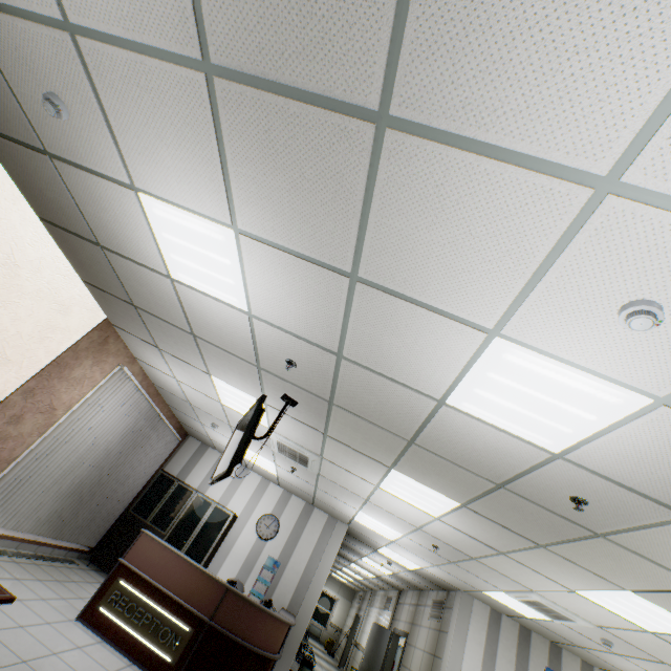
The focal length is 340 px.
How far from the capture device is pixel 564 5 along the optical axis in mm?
1099

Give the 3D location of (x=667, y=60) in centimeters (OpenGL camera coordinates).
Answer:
(107, 89, -108)

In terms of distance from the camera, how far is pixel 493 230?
1709 millimetres

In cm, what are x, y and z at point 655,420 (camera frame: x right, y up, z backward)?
(199, -53, -209)

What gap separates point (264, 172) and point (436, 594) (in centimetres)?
1131

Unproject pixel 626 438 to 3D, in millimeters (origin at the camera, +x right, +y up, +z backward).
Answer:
(1990, -706, -2295)

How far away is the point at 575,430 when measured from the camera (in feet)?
8.07

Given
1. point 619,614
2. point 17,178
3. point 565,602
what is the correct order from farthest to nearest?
point 565,602, point 619,614, point 17,178

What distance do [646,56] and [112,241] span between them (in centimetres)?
420

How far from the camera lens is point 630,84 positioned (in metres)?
1.16

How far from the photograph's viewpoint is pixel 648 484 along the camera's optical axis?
2.52 m

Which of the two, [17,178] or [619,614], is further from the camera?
[619,614]

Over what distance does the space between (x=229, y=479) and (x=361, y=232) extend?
342 inches

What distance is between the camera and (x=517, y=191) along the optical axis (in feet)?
5.05

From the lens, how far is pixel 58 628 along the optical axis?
4.07 m

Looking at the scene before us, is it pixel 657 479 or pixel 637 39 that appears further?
pixel 657 479

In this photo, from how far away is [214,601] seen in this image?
4781mm

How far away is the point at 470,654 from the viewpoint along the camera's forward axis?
23.7 ft

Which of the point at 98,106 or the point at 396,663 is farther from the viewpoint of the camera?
the point at 396,663

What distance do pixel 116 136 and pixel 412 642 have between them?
12816 mm

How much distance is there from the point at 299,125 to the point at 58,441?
630cm

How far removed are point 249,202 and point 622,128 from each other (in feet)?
6.51

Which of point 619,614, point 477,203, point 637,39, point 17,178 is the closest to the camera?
point 637,39
